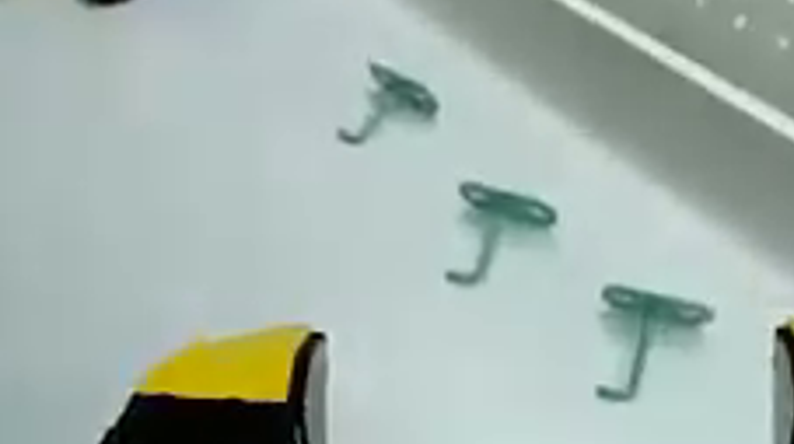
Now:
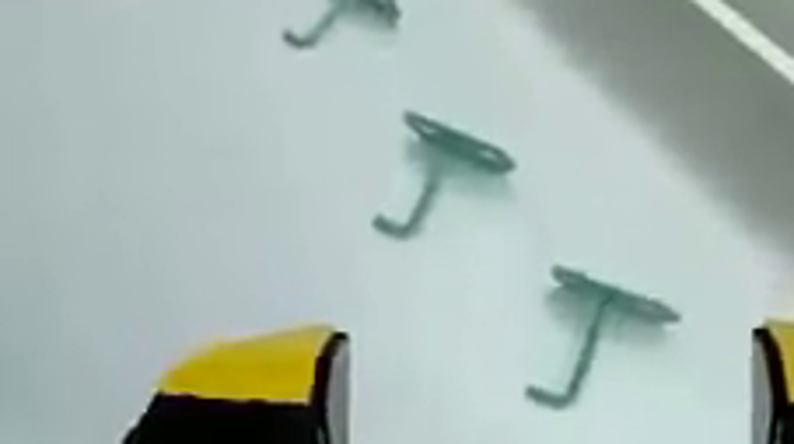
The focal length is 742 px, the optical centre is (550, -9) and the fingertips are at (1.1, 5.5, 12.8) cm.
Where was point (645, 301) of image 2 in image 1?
[683, 305]
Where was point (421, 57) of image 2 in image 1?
[460, 140]
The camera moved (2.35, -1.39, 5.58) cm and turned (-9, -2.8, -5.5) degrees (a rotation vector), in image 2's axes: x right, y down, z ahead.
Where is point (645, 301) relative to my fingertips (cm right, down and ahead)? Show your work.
Match in image 1: (683, 305)
Lens distortion: too large to triangulate
Estimated depth ≈ 21.5 cm
Right of the camera ≈ 3.0 cm
Down from the camera ≈ 9.6 cm
Offset = (right, down, depth) − fingertips = (3.0, 9.6, 21.5) − (1.1, 5.5, 12.8) = (1.9, 4.1, 8.7) cm
Would the fingertips close on that exact spot? no
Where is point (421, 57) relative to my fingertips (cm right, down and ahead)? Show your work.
Match in image 1: (460, 140)
Lens distortion: small
Corrected for the turn = (460, 140) rotated by (9, 2.8, 5.5) degrees = (490, 14)
Shift in x = 490 − 421 = 69 px
Pixels from centre = 490 − 550 = -60 px
Depth = (focal length × move right − pixels from centre × move ahead) / shift = (742 × 2.35 − (-60) × 5.58) / 69 = (1743.7 − (-334.8)) / 69 = 2078.5 / 69 = 30.1 cm
Right of the camera = (x − centre x) × depth / focal length = (421 − 550) × 30.1 / 742 = -5.2 cm
Down from the camera = (y − centre y) × depth / focal length = (57 − (-9)) × 30.1 / 742 = 2.7 cm
Offset = (right, down, depth) − fingertips = (-5.2, 2.7, 30.1) − (1.1, 5.5, 12.8) = (-6.3, -2.8, 17.3) cm
Would the fingertips close on that exact spot? no
